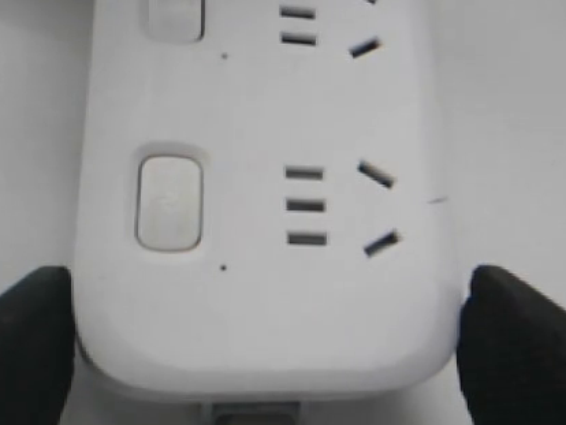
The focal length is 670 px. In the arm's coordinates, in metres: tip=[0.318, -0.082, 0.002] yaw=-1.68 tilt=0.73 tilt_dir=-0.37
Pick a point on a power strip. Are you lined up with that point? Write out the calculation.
Power strip: pixel (268, 319)
Where the gripper would land, going straight down: (274, 342)
Gap right in the picture ≈ -0.005 m
Gap up in the picture ≈ 0.001 m
Picture right, in the arm's axes = (cos(yaw), sin(yaw)) = (cos(-1.68), sin(-1.68)) = (-0.109, -0.994)
Picture up, in the arm's axes = (-sin(yaw), cos(yaw)) = (0.994, -0.109)
Move = gap right × picture right + gap up × picture up = -0.005 × (-0.109, -0.994) + 0.001 × (0.994, -0.109) = (0.002, 0.005) m
Goal = tip + move = (0.318, -0.082) + (0.002, 0.005) = (0.320, -0.077) m
Distance to move = √(0.002² + 0.005²) = 0.005 m
Lined up (within 0.02 m)? 0.005 < 0.02, so yes
